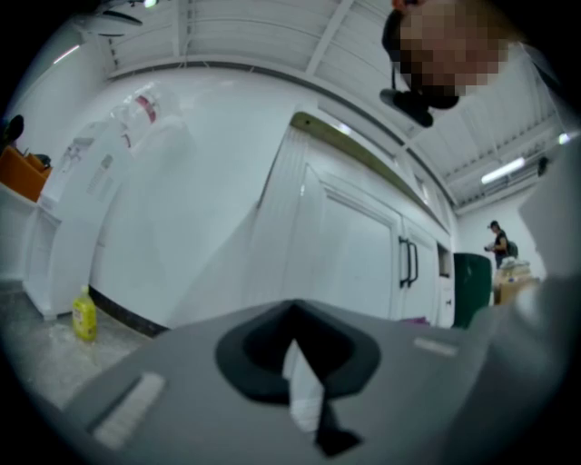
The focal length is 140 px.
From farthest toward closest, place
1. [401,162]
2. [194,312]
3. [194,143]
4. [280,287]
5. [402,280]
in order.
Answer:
[401,162] > [194,143] > [194,312] > [402,280] > [280,287]

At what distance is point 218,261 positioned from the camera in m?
0.541

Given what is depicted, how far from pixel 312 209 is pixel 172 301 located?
0.660 meters

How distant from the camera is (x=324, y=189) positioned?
226 mm

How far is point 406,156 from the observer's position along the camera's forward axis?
174.8cm

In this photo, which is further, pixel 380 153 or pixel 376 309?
pixel 380 153

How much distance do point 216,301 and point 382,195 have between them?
2.249 ft

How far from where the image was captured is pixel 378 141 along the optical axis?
1681 millimetres

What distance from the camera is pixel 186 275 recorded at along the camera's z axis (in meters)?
0.479

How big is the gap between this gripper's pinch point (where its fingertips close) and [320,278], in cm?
8.7

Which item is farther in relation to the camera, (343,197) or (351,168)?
(351,168)

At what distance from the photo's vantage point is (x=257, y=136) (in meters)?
0.800

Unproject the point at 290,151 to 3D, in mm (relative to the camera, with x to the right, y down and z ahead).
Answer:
(-2, -143, 221)

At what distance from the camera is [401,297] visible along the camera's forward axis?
0.780 feet

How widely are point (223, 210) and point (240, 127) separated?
2.121ft

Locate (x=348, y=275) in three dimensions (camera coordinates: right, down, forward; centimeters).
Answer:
(9.3, 7.1, 20.7)

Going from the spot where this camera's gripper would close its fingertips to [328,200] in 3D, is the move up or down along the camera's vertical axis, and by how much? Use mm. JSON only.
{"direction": "up", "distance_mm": 108}

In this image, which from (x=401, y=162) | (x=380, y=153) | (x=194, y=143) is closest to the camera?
(x=380, y=153)

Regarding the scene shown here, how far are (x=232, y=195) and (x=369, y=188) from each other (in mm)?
600

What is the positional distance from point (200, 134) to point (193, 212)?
560mm

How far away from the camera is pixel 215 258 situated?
21.25 inches

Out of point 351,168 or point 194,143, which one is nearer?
point 351,168

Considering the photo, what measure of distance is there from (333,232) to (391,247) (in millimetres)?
168

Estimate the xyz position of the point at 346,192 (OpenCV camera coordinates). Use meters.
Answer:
(0.105, -0.076, 0.244)

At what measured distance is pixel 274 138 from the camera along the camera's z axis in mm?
844

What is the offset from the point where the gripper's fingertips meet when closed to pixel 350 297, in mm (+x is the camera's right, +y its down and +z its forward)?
(89, 53, 89)

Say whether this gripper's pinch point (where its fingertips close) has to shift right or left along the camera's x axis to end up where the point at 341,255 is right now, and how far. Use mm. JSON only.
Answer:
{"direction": "right", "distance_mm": 74}
